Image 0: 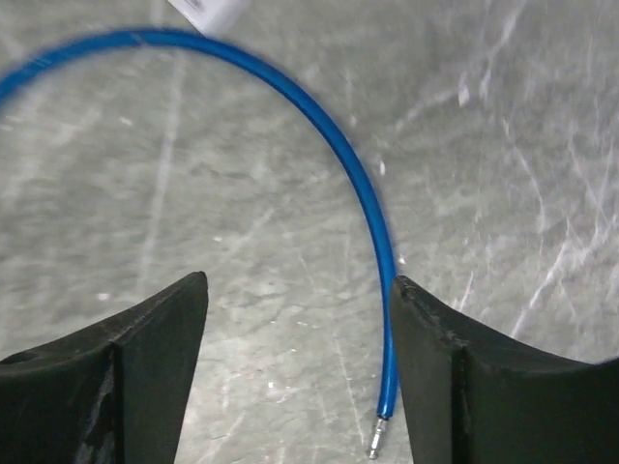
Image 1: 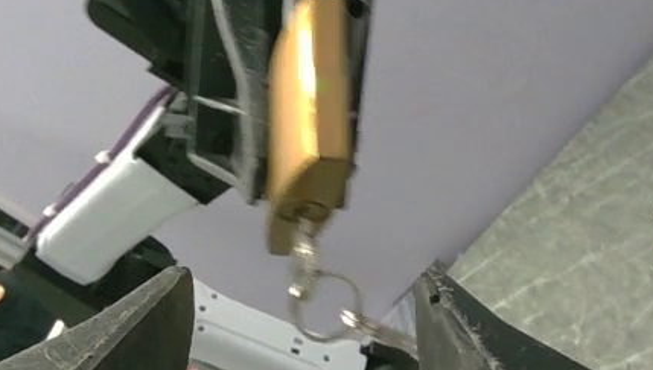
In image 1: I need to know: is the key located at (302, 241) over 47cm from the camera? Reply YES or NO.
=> NO
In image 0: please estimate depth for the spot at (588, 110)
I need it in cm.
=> 28.9cm
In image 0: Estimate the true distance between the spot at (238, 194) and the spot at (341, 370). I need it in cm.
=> 15.0cm
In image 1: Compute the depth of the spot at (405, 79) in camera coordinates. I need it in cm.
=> 80.8cm
